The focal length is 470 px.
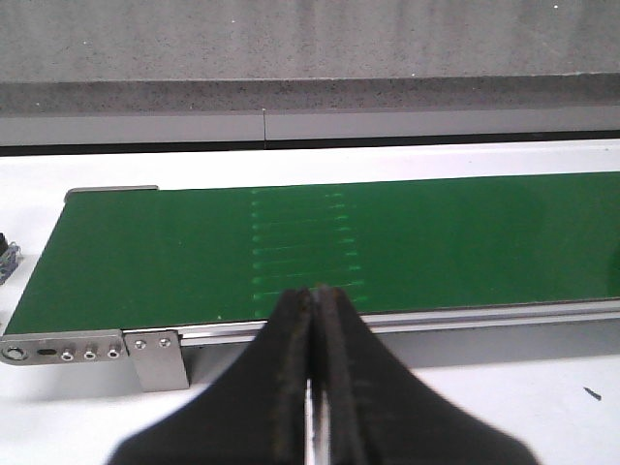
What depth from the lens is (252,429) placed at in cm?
6.1

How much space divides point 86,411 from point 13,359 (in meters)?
0.064

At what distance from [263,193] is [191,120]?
20.3 cm

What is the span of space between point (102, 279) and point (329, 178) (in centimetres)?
29.0

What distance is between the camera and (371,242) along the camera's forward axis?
38.0 centimetres

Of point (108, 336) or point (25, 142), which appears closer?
point (108, 336)

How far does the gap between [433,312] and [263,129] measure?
0.346 meters

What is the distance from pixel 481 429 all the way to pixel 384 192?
37.4cm

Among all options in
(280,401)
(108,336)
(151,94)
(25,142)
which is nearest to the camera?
(280,401)

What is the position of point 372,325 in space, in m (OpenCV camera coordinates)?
(0.043, 0.079, 0.330)

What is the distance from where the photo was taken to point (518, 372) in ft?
1.218

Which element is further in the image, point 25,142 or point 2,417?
point 25,142

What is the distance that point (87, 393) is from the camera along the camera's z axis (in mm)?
349

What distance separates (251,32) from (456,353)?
1.595 feet

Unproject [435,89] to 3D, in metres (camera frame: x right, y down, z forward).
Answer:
(0.147, -0.143, 0.562)

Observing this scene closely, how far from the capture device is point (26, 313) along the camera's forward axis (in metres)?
0.319

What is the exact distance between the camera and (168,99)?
21.56 inches

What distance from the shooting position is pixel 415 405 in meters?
0.067

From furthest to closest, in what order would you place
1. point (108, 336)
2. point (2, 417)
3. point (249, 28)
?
point (249, 28), point (2, 417), point (108, 336)

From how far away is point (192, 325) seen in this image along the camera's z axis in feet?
1.036

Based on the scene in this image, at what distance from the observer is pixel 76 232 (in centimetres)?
38.1

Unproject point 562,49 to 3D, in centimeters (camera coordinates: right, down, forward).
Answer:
(33.0, -21.1, 62.9)

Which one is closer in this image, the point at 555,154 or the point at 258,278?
the point at 258,278
